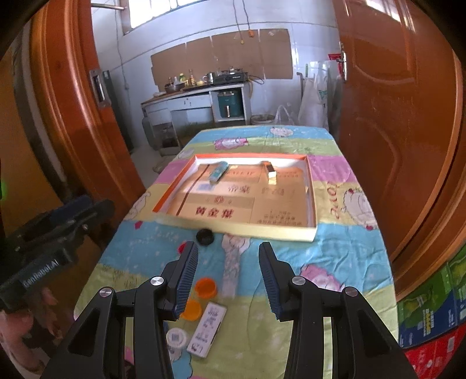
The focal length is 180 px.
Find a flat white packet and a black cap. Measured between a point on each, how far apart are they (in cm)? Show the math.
Flat white packet: at (207, 329), depth ≈ 18.0 cm
Black cap: at (204, 236), depth ≈ 29.6 cm
Gap in the image plane ≈ 9.9 cm
Depth gap = 29.6 - 18.0 = 11.6 cm
Distance = sqrt(gap in the image plane^2 + depth gap^2) = sqrt(9.9^2 + 11.6^2) = 15.3 cm
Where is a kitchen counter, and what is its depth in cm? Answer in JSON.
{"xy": [192, 96], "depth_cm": 156.9}
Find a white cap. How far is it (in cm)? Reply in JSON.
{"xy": [175, 338], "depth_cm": 17.1}
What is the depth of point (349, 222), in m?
0.28
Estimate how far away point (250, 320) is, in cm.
19.1
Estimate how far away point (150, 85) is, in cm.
199.8
